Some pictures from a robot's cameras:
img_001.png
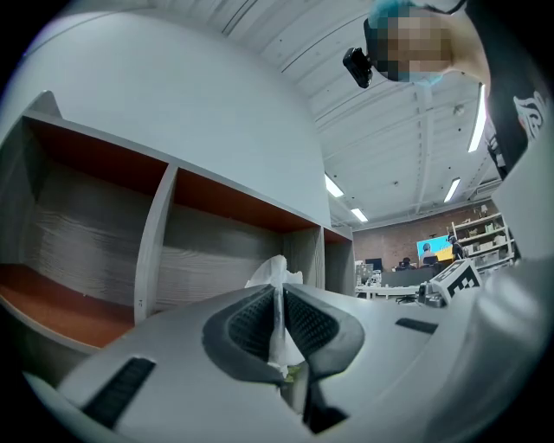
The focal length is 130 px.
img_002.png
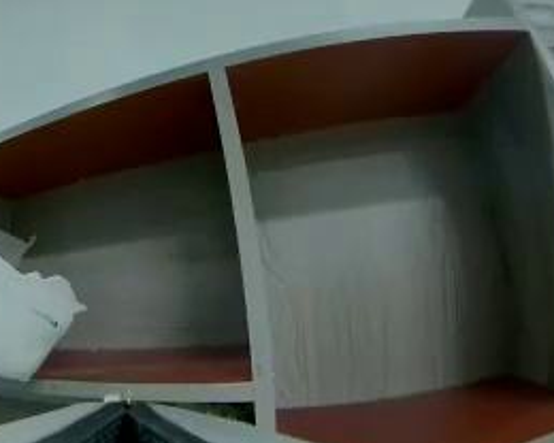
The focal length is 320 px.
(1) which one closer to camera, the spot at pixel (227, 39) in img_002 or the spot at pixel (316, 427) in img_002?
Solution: spot at pixel (316, 427) in img_002
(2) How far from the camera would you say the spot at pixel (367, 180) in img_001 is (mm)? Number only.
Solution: 2453
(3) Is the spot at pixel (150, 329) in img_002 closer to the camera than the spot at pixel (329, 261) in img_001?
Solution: yep
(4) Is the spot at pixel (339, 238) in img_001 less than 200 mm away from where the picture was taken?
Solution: nope
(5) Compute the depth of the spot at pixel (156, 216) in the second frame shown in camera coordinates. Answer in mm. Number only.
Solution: 327
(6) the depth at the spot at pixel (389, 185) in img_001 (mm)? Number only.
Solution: 2478
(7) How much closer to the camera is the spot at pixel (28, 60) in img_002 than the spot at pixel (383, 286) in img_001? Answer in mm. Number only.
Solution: 1299
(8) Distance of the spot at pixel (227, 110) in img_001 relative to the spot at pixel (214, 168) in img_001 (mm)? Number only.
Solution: 240
